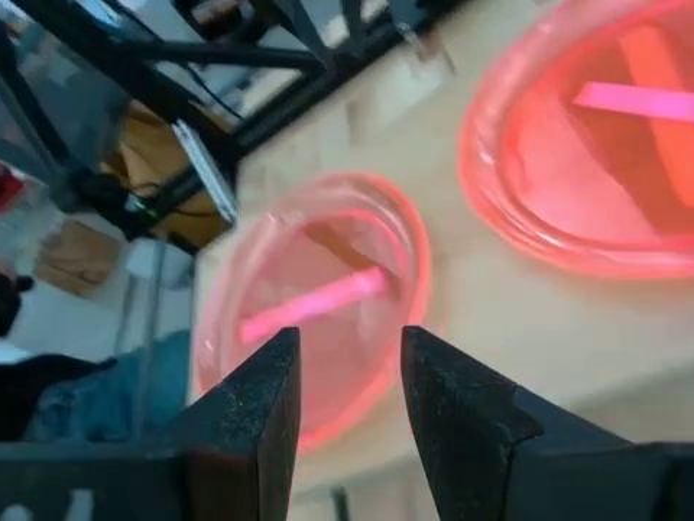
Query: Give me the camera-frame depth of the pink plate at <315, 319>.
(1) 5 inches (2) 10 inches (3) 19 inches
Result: (2)
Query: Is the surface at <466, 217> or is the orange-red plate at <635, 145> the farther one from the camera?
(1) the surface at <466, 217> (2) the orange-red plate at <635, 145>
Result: (1)
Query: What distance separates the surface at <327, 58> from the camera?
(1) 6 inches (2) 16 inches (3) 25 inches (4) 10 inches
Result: (3)
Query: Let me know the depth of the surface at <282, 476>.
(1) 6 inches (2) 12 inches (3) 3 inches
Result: (3)
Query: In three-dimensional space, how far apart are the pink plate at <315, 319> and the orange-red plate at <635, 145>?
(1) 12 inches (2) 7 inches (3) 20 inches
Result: (2)
